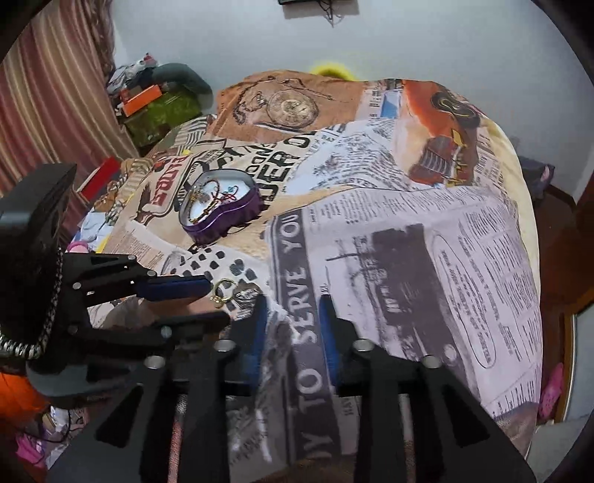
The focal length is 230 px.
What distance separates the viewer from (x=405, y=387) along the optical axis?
6.1cm

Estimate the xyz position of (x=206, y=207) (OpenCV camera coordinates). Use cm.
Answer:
(-9.8, -4.5, 25.8)

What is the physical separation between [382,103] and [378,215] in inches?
20.70

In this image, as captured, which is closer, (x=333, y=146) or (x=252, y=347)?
(x=252, y=347)

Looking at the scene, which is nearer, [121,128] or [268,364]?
[268,364]

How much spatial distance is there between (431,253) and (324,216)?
0.107 metres

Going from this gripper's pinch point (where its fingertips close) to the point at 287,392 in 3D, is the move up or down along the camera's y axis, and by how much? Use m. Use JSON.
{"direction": "down", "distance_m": 0.050}

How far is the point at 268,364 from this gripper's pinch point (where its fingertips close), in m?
0.041

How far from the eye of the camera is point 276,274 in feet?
0.598

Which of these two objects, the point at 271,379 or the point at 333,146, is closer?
the point at 271,379

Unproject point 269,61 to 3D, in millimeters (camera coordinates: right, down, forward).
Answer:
(-124, -1153, 1089)

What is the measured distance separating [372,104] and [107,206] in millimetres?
1011

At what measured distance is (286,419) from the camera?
3.97 inches

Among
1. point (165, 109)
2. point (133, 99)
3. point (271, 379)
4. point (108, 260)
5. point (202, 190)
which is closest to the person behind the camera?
point (271, 379)

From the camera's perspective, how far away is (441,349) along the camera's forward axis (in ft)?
0.412

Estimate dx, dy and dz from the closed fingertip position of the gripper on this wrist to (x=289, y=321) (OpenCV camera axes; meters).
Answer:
(-0.001, 0.015, 0.020)

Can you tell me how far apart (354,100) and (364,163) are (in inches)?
17.13

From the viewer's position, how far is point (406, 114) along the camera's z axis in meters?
0.463

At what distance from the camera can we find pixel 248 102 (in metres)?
0.503

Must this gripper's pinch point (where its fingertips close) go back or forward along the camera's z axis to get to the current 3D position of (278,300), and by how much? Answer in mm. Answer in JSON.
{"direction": "forward", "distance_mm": 35}

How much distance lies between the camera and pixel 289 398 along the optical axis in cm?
11.2

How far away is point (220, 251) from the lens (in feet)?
0.650

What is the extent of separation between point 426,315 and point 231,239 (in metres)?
0.181

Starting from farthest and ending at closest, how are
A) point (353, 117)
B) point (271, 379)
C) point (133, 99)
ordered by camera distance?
point (133, 99), point (353, 117), point (271, 379)

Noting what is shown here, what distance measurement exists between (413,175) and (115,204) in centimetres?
94.7

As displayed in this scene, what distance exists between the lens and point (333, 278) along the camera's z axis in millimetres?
173

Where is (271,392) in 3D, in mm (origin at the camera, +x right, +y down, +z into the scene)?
(-10, 87, 116)
